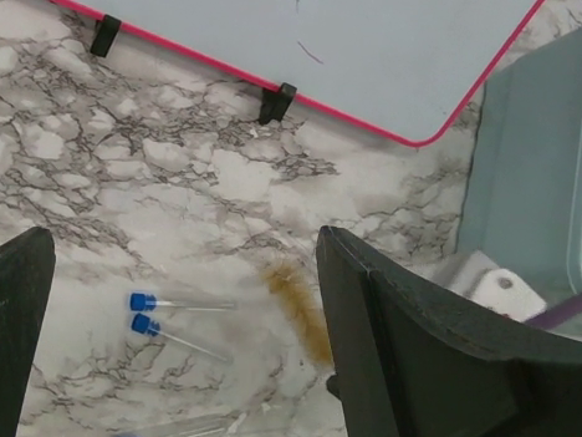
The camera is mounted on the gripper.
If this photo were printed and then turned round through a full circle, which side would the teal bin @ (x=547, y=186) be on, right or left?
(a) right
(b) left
a
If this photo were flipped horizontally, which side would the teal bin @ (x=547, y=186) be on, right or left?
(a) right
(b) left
b
